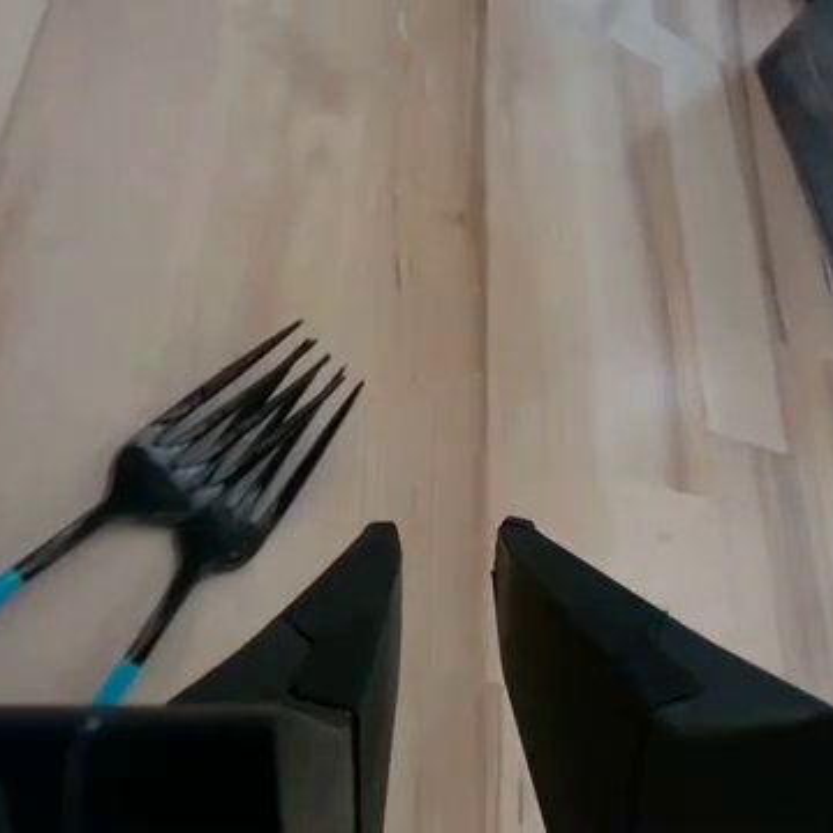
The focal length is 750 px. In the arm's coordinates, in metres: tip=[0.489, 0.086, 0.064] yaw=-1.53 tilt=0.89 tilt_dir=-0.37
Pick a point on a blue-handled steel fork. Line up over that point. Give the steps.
Blue-handled steel fork: at (207, 482)
Spot straight below the gripper: (288, 625)
Offset right in the image ≈ -0.023 m
Offset up in the image ≈ 0.029 m
Image right, in the arm's axes = (cos(yaw), sin(yaw)) = (cos(-1.53), sin(-1.53)) = (0.041, -0.999)
Image up, in the arm's axes = (-sin(yaw), cos(yaw)) = (0.999, 0.041)
Move = offset right × image right + offset up × image up = -0.023 × (0.041, -0.999) + 0.029 × (0.999, 0.041) = (0.028, 0.024) m
Goal = tip + move = (0.489, 0.086) + (0.028, 0.024) = (0.517, 0.110) m
Length of the move = √(0.028² + 0.024²) = 0.037 m
Already lined up (within 0.02 m)? 0.037 ≥ 0.02, so no
